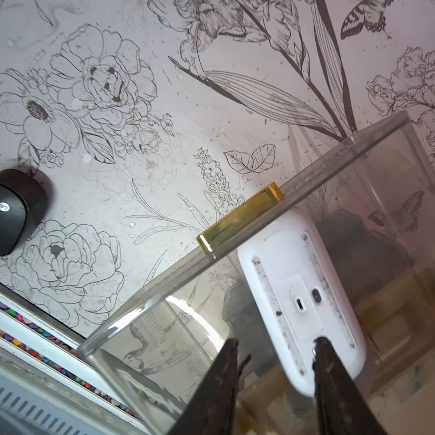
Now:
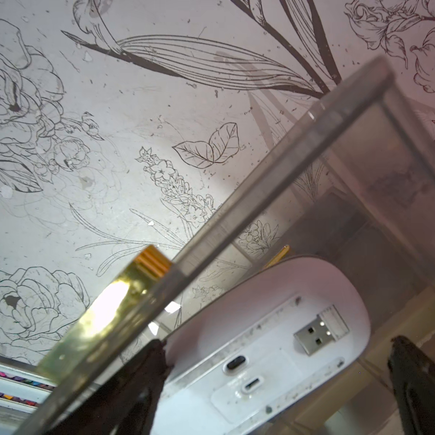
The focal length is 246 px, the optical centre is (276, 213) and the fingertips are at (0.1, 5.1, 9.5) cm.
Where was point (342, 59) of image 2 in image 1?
[359, 118]
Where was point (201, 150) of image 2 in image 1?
[244, 159]
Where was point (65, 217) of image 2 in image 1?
[124, 188]
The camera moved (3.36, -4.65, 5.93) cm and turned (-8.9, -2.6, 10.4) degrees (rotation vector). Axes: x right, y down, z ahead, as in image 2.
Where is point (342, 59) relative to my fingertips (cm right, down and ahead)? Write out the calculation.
Match in image 1: (359, 118)
Lens distortion: small, but non-square pixels can throw off triangulation
Estimated depth: about 24.2 cm
Right of the camera: about 6.5 cm
Down from the camera: about -14.1 cm
From the fingertips = (right, down, depth) - fingertips = (6.5, -14.1, 24.2) - (0.1, 5.1, 9.5) = (6.4, -19.2, 14.7) cm
Is that point where the fingertips would close? no
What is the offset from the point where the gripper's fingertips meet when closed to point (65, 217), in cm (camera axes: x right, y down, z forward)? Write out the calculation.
Match in image 1: (124, 188)
Lens distortion: small
With the camera's turn undone = (124, 188) rotated by (8.9, 2.6, -10.4) degrees = (131, 177)
Shift in x = 131 - 65 = 66 px
Pixels from centre = 131 - 276 = -145 px
Depth = (focal length * move right - pixels from centre * move ahead) / shift = (246 * 3.36 - (-145) * 5.93) / 66 = (826.56 - (-859.85)) / 66 = 1686.41 / 66 = 25.6 cm
Right of the camera = (x - centre x) * depth / focal length = (65 - 276) * 25.6 / 246 = -22.0 cm
Down from the camera = (y - centre y) * depth / focal length = (217 - 213) * 25.6 / 246 = 0.4 cm
From the fingertips = (right, down, depth) - fingertips = (-22.0, 0.4, 25.6) - (0.1, 5.1, 9.5) = (-22.1, -4.7, 16.1) cm
Is that point where the fingertips would close? no
